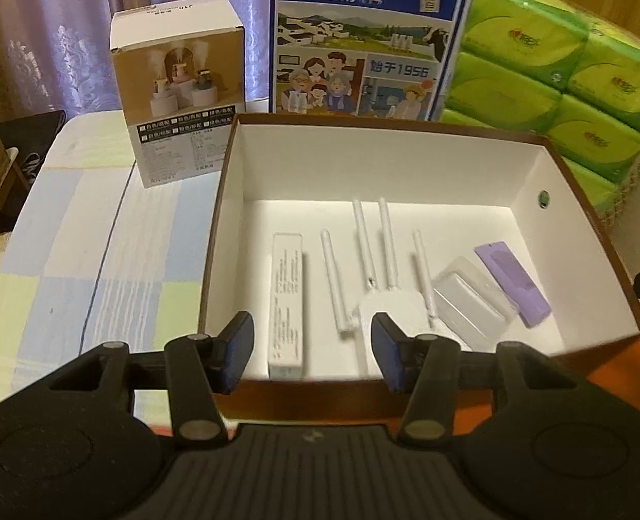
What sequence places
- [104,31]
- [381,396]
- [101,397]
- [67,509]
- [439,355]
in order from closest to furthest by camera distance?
[67,509]
[101,397]
[439,355]
[381,396]
[104,31]

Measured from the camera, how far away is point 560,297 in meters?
0.356

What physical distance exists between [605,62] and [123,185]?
0.582 metres

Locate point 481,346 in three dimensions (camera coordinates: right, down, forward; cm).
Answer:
(15.7, 8.6, 34.5)

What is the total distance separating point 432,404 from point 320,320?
283mm

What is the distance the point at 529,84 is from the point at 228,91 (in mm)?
337

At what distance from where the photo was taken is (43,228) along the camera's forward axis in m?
0.373

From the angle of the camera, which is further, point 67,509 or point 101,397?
point 101,397

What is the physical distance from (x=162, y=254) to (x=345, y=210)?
0.206 m

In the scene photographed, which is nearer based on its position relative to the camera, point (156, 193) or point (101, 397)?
point (101, 397)

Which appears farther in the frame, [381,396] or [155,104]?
[155,104]

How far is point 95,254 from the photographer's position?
1.192 feet

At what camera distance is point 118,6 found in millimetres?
948

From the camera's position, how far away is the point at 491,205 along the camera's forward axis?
45.3 cm

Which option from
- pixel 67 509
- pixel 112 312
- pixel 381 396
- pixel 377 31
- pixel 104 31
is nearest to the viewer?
pixel 67 509

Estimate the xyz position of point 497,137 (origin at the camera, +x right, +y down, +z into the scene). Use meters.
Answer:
(0.191, -0.127, 0.365)

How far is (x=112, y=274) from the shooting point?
1.160 feet

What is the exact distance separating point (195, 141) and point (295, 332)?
0.246m

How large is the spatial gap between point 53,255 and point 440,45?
1.702 feet

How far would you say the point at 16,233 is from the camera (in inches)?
14.26

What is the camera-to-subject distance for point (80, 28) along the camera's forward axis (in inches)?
39.20

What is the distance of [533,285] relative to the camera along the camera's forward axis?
1.202 feet

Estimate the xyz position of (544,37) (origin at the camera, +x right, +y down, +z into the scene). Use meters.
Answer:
(0.240, -0.228, 0.304)
